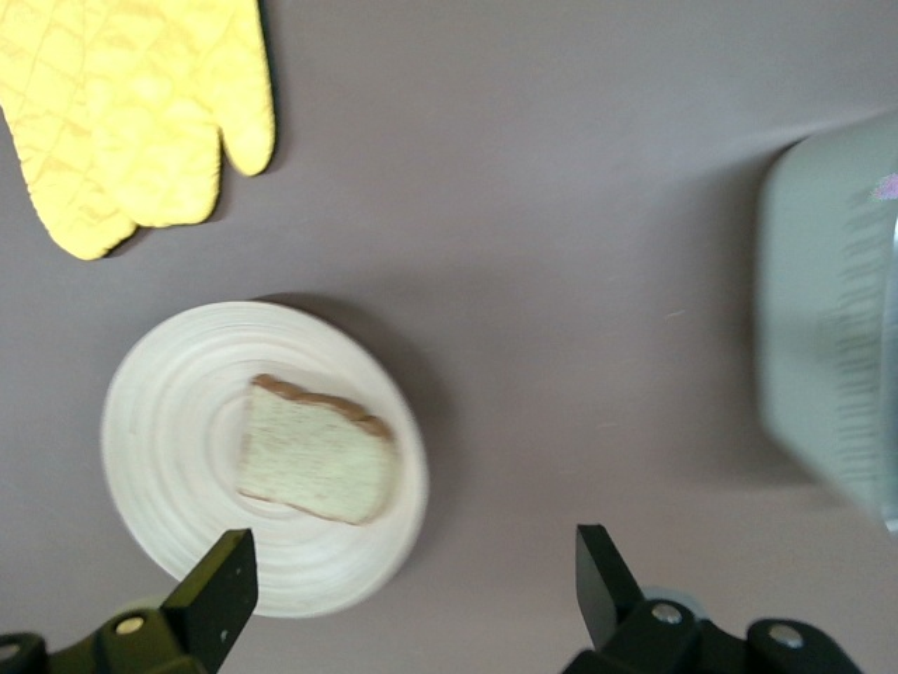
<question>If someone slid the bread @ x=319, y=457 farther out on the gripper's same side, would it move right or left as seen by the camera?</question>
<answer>left</answer>
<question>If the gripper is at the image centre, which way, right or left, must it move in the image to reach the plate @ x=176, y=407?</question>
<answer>left</answer>
